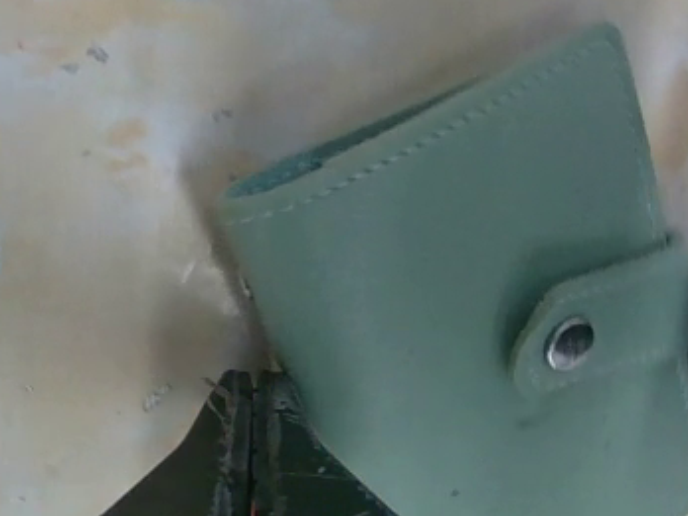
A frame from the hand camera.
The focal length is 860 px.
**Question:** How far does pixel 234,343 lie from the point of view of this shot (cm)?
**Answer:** 15.0 centimetres

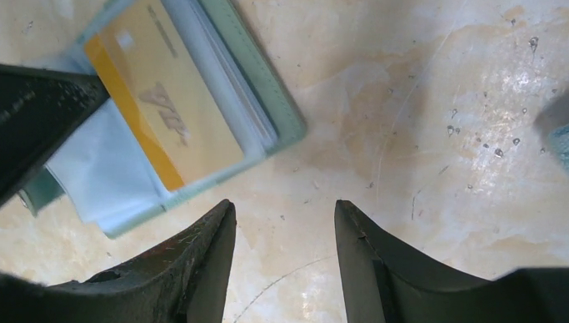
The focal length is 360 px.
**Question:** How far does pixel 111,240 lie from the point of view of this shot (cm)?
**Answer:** 24.6 centimetres

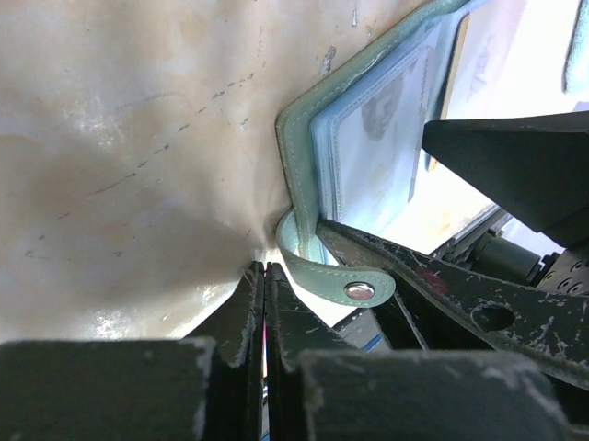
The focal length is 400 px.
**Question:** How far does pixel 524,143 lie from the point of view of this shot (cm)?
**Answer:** 15.8 centimetres

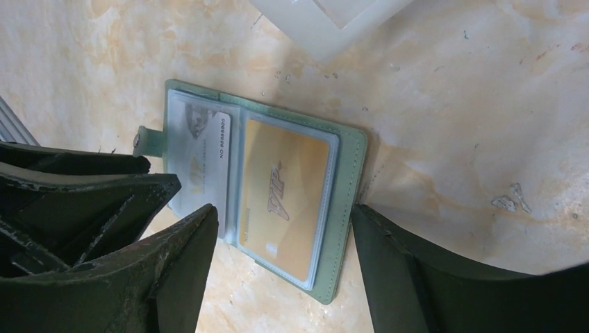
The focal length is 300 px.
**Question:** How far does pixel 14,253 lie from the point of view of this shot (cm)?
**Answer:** 12.6 centimetres

